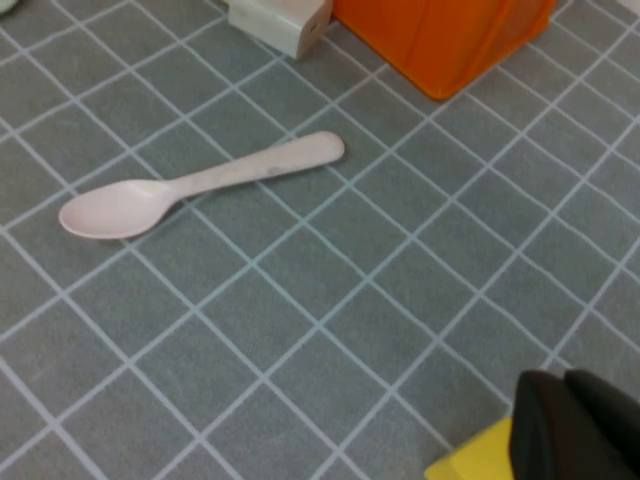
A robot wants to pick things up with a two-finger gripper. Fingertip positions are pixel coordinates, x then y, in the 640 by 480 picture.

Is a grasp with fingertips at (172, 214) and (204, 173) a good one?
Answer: No

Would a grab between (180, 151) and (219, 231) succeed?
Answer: Yes

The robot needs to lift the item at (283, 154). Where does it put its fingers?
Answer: [[202, 159], [226, 210]]

